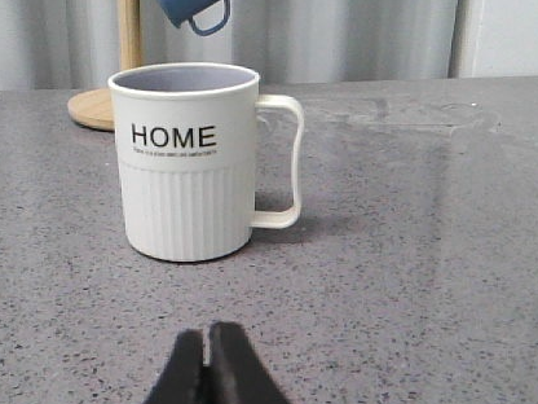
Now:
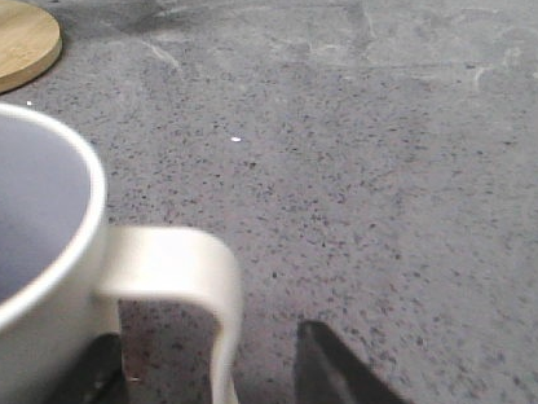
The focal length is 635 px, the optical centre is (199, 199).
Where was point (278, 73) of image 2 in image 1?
[328, 125]
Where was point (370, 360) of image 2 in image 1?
[365, 213]
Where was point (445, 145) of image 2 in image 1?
[424, 153]
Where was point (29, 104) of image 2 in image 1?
hidden
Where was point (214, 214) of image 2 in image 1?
[288, 171]
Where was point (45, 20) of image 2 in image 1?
hidden
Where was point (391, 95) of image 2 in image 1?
[396, 135]
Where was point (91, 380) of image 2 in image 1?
on the gripper
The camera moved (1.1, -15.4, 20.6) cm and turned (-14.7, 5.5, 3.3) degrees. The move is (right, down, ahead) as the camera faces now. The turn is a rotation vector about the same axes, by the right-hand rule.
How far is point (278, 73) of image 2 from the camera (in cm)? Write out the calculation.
In image 1: (328, 125)
Lens distortion: small
With the camera's turn undone = (328, 125) rotated by (14.7, -5.5, -3.3) degrees = (262, -53)
Disparity in y = -53 - 73 = -126 px
Pixels from centre = -53 - 199 = -252 px
Depth = (focal length · move down - pixels from centre · move ahead) / disparity = (635 · (-15.4) - (-252) · 20.6) / (-126) = (-9779 - (-5191.2)) / (-126) = -4587.8 / (-126) = 36.4 cm
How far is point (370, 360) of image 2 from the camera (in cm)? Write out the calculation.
In image 1: (365, 213)
Lens distortion: small
With the camera's turn undone = (365, 213) rotated by (14.7, -5.5, -3.3) degrees = (301, 41)
Disparity in y = 41 - 360 = -319 px
Pixels from centre = 41 - 199 = -158 px
Depth = (focal length · move down - pixels from centre · move ahead) / disparity = (635 · (-15.4) - (-158) · 20.6) / (-319) = (-9779 - (-3254.8)) / (-319) = -6524.2 / (-319) = 20.5 cm
